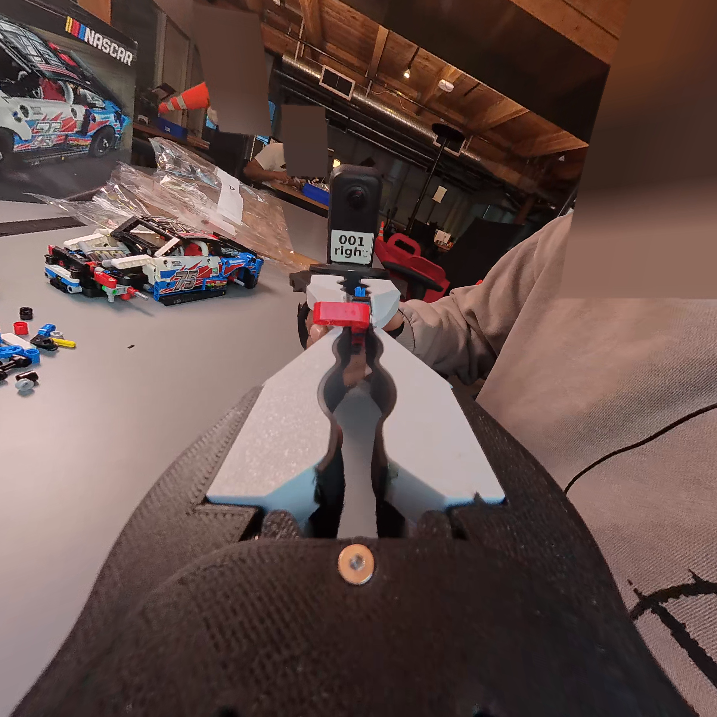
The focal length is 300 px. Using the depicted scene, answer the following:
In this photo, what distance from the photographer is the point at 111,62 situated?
17.91 inches

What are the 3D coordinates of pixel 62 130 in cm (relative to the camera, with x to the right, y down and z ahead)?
(-43.4, -33.4, 44.1)

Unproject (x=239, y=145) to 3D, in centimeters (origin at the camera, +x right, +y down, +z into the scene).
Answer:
(-94.6, -170.2, 239.9)

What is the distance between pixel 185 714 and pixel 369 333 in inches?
4.23

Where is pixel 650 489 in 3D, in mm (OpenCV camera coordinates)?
(157, 70, 162)

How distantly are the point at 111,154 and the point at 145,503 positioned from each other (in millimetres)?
702

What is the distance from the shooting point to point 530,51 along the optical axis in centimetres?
307.1

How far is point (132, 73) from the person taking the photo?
0.49 metres

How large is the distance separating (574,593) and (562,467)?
0.633ft

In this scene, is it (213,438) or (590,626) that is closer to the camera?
(590,626)

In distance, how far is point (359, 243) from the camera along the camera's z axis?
0.929 ft

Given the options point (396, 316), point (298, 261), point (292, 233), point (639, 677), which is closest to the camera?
point (639, 677)

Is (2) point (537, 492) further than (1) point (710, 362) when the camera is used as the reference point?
No

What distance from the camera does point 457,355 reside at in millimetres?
397

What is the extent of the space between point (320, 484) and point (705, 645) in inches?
7.62

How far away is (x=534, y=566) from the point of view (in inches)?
2.11

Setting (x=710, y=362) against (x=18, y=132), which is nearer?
(x=710, y=362)

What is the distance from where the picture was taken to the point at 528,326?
299 mm

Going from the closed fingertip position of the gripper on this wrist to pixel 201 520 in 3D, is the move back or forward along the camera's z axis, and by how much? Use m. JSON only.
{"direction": "back", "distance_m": 0.093}

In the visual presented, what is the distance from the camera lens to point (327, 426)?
0.266 feet

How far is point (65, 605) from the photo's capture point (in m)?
0.12

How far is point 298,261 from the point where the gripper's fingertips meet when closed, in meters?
0.58

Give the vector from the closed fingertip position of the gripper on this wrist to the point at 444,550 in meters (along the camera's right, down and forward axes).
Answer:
(0.015, 0.048, -0.101)

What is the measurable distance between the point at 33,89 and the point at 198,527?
0.65 meters

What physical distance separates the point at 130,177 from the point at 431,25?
4.30 metres

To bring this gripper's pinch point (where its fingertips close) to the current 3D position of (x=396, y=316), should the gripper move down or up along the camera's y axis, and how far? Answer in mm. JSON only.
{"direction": "up", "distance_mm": 24}

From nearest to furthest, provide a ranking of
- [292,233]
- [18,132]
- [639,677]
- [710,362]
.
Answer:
1. [639,677]
2. [710,362]
3. [18,132]
4. [292,233]
